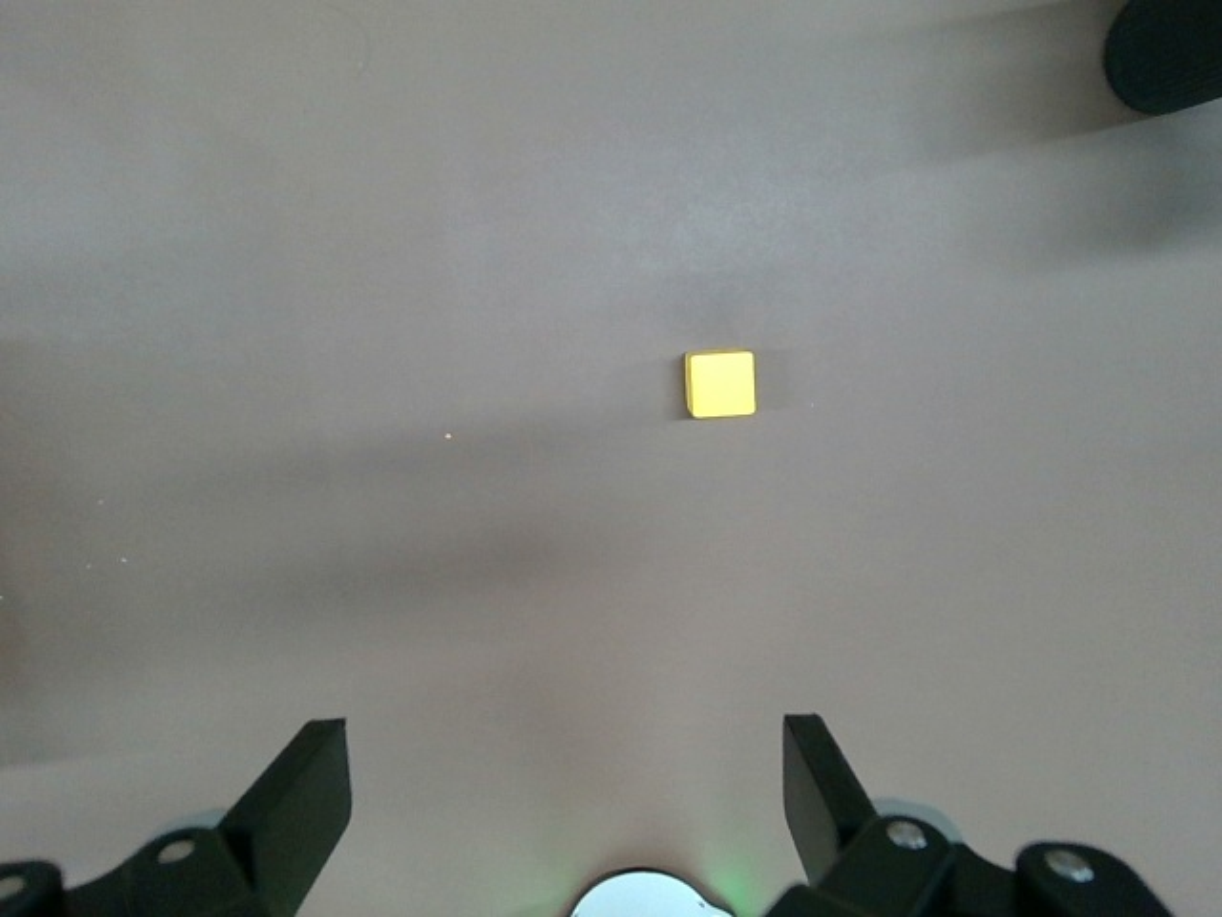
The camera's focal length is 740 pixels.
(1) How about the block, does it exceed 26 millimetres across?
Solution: yes
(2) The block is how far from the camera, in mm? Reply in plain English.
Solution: The block lies at roughly 579 millimetres from the camera.
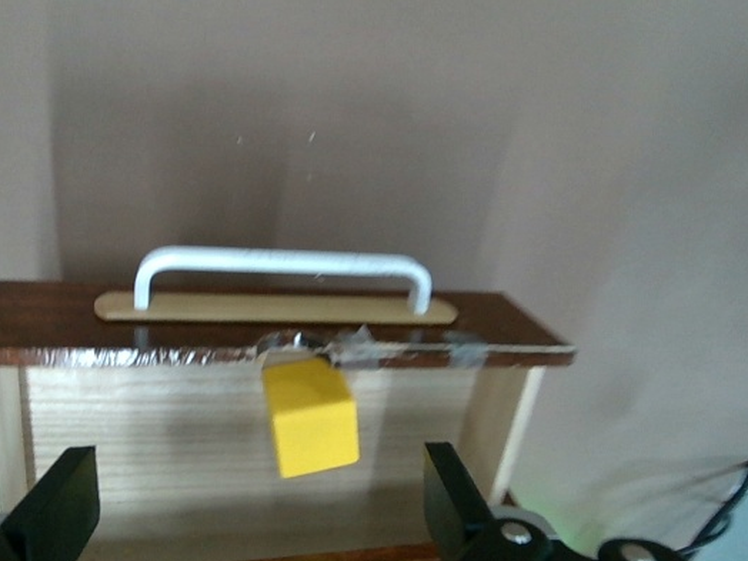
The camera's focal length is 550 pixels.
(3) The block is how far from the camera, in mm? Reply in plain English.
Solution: The block lies at roughly 323 millimetres from the camera.
